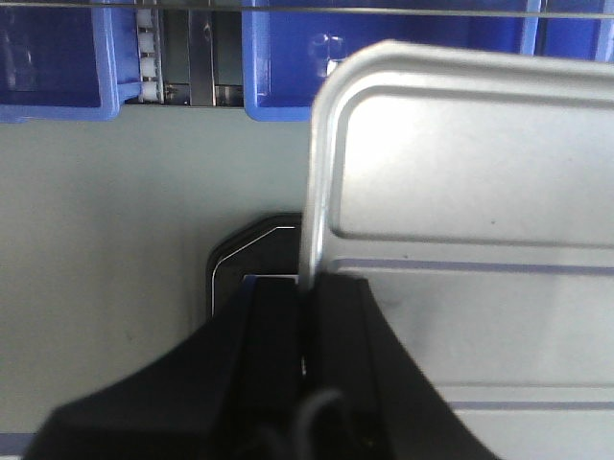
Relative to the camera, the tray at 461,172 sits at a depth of 5 inches.
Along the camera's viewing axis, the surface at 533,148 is 5 inches out.
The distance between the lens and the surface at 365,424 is 3 inches.
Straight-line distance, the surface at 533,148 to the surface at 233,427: 4 inches.
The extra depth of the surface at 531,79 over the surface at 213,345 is 2 inches.
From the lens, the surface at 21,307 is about 39 inches away.
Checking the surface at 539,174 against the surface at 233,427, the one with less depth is the surface at 233,427.
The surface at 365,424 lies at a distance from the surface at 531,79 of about 4 inches.
